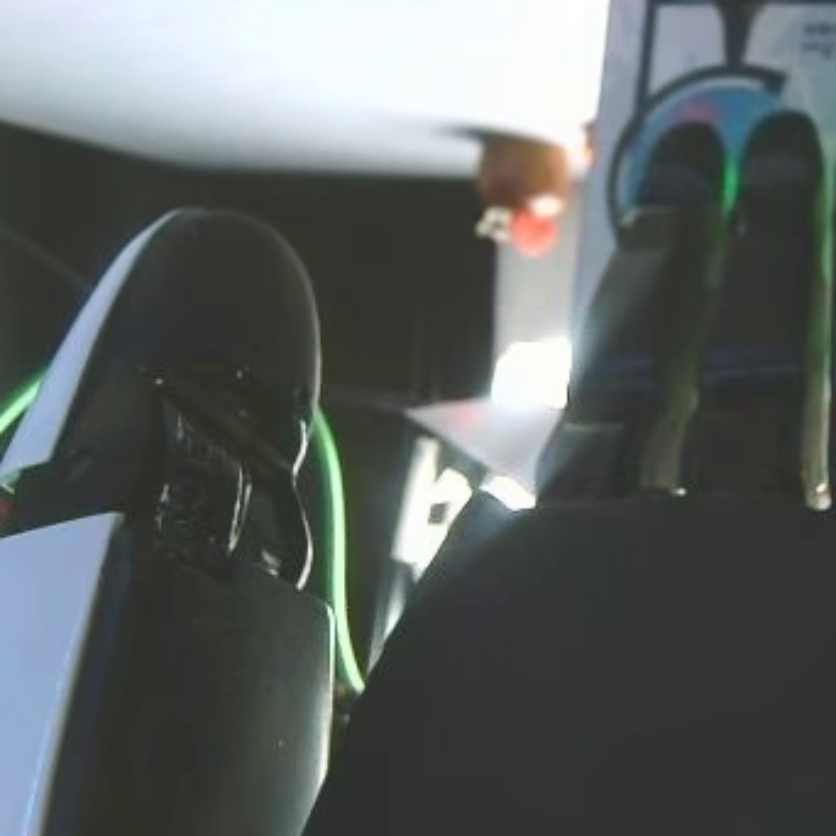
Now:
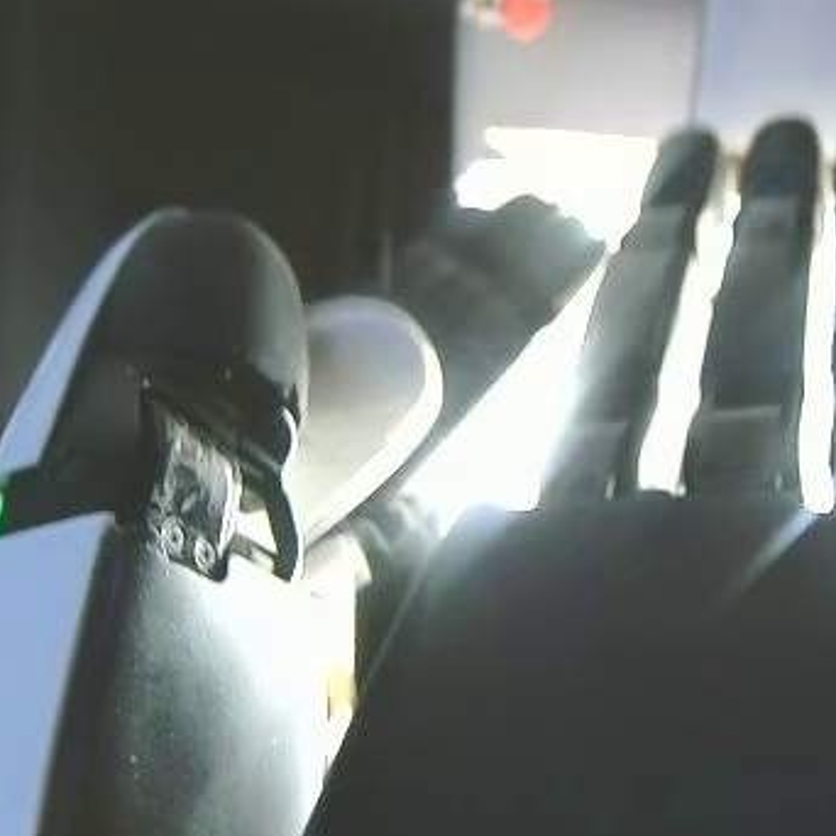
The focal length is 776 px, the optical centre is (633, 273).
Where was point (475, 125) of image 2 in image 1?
[513, 309]
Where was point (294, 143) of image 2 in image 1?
[355, 317]
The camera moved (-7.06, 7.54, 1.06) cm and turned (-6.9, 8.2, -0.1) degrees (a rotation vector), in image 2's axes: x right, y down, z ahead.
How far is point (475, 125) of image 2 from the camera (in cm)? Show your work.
In image 1: (513, 309)
Lens distortion: small
Without the rotation = (513, 309) rotated by (6.9, -8.2, 0.1) degrees = (395, 215)
Disparity in y = 215 − 125 = 90 px
Pixels from centre = 215 − 273 = -58 px
Depth = (focal length × move down − pixels from centre × move ahead) ÷ disparity = (776 × 7.54 − (-58) × 1.06) ÷ 90 = (5851.04 − (-61.48)) ÷ 90 = 5912.52 ÷ 90 = 65.7 cm
